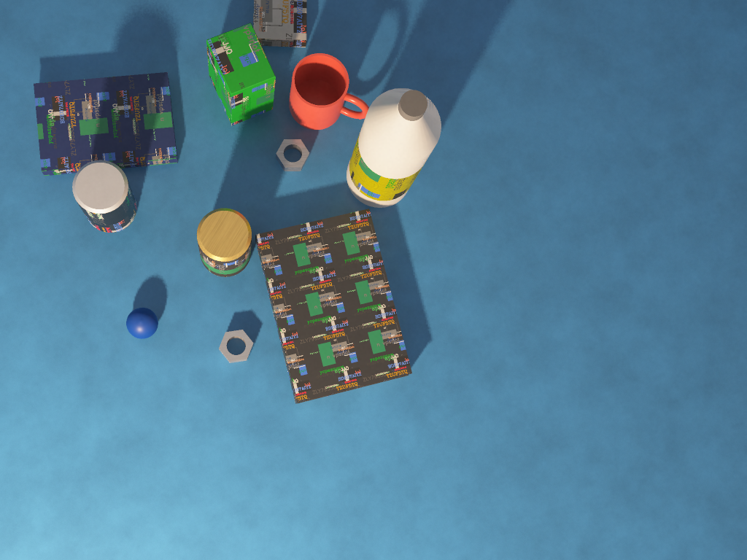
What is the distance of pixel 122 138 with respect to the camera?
1459 mm

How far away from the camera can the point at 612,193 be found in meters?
1.55

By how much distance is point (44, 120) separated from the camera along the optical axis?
145.1 cm

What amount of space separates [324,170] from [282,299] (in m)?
0.19

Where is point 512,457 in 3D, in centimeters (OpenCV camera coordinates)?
(18.3, 23.3, 147.4)

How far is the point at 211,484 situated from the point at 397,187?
17.43 inches

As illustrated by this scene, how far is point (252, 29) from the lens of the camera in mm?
1390

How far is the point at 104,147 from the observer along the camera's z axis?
1.46 meters

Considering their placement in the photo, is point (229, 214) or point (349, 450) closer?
point (229, 214)

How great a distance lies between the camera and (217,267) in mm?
1398

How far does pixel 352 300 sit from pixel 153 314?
254 millimetres

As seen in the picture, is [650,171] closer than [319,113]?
No

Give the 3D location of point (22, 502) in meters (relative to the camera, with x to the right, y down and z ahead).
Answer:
(-0.435, 0.277, 1.393)

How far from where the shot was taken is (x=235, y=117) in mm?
1475

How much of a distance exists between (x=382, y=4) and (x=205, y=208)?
0.38m

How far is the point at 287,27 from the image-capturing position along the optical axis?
1.51 m

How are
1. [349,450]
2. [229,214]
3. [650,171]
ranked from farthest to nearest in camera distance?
[650,171]
[349,450]
[229,214]
